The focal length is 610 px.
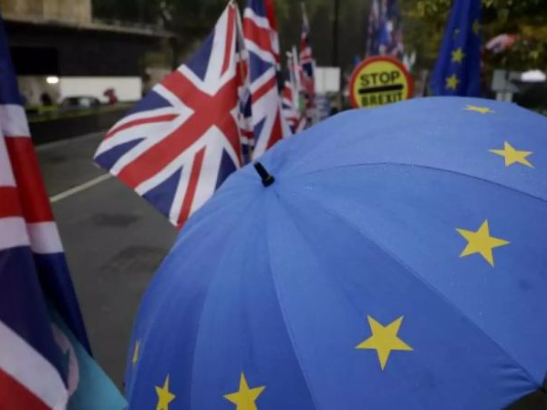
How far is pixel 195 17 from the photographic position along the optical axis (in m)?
54.2

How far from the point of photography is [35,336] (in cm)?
167

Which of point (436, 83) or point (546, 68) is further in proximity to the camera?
point (546, 68)

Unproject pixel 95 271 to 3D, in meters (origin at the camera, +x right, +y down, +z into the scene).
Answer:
(-2.57, 0.97, 8.59)

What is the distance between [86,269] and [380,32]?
28.3ft

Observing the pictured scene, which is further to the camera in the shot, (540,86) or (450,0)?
(540,86)

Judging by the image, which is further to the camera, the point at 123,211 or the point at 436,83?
the point at 123,211

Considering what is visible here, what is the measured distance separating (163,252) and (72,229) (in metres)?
2.40

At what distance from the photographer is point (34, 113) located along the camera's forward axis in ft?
84.8

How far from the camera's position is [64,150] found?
22.5 m

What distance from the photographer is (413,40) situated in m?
33.4

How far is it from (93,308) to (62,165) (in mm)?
12712

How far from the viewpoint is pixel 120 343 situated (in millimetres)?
6247

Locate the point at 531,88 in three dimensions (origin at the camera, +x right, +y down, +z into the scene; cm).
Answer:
(1076, -487, 2621)

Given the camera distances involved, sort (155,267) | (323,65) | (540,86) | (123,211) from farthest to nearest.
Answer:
(323,65) → (540,86) → (123,211) → (155,267)

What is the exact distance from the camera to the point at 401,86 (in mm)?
6935

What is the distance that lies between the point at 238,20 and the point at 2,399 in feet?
12.2

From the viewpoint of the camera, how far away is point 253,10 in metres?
5.28

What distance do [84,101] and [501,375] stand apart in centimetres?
3746

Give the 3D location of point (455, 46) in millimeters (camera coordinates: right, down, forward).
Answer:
(1622, -1416, 5554)

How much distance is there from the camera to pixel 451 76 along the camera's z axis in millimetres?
5588

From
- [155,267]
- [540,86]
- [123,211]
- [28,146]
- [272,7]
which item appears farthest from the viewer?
[540,86]

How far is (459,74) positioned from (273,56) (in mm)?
1678
